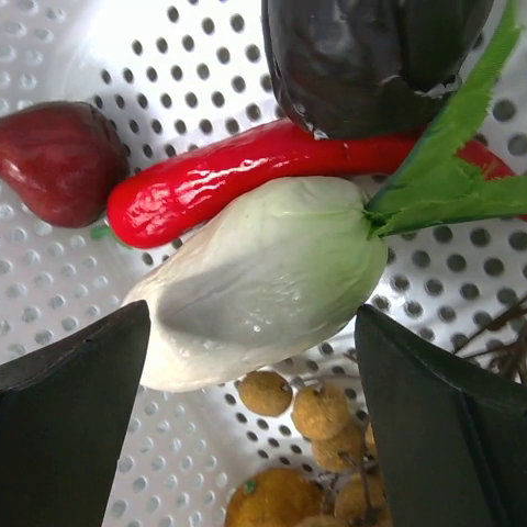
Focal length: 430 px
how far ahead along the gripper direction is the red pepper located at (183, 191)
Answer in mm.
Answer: About 40 millimeters.
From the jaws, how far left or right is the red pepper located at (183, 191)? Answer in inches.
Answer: Left by 1.0 inches.
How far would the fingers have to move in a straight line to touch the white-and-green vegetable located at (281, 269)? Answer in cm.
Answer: About 3.1 centimeters.
